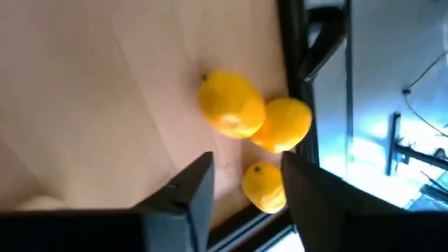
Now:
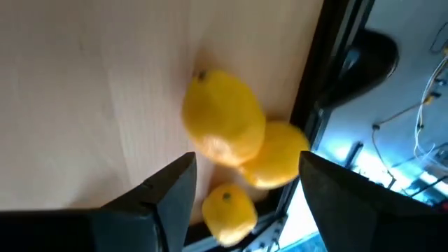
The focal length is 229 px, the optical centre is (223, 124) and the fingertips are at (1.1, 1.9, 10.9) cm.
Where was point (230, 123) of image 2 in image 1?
[233, 105]
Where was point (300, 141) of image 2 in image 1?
[297, 107]
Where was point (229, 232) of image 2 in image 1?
[268, 197]
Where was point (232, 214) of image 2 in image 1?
[266, 182]
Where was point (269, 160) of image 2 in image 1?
[277, 128]
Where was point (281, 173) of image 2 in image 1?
[291, 135]
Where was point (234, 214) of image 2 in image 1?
[267, 182]
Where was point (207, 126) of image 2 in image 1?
[218, 112]
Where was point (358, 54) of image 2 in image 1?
[320, 26]
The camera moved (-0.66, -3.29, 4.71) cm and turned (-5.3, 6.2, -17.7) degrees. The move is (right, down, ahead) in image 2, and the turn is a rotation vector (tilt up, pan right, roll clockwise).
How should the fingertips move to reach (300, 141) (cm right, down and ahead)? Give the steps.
In image 1: (297, 107)
Lens distortion: small
Without the rotation = (297, 107) rotated by (5.3, -6.2, 17.7) degrees = (276, 106)
Shift in y = 106 - 141 = -35 px
Pixels from centre = 106 - 124 = -18 px
Depth = (focal length * move down - pixels from centre * move ahead) / shift = (229 * (-3.29) - (-18) * 4.71) / (-35) = (-753.41 - (-84.78)) / (-35) = -668.63 / (-35) = 19.1 cm
Right of the camera = (x - centre x) * depth / focal length = (300 - 223) * 19.1 / 229 = 6.4 cm
Down from the camera = (y - centre y) * depth / focal length = (141 - 124) * 19.1 / 229 = 1.4 cm
Offset = (right, down, depth) - fingertips = (6.4, 1.4, 19.1) - (1.1, 1.9, 10.9) = (5.3, -0.5, 8.2) cm
Between the fingers? no
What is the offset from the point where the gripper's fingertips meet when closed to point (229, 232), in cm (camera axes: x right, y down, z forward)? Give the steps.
In image 1: (268, 197)
Lens distortion: small
Without the rotation = (268, 197) rotated by (5.3, -6.2, 17.7) degrees = (222, 180)
Shift in y = 180 - 232 = -52 px
Pixels from centre = 180 - 124 = 56 px
Depth = (focal length * move down - pixels from centre * move ahead) / shift = (229 * (-3.29) - 56 * 4.71) / (-52) = (-753.41 - 263.76) / (-52) = -1017.17 / (-52) = 19.6 cm
Right of the camera = (x - centre x) * depth / focal length = (229 - 223) * 19.6 / 229 = 0.5 cm
Down from the camera = (y - centre y) * depth / focal length = (232 - 124) * 19.6 / 229 = 9.2 cm
Offset = (right, down, depth) - fingertips = (0.5, 9.2, 19.6) - (1.1, 1.9, 10.9) = (-0.6, 7.3, 8.7) cm
Between the fingers? no
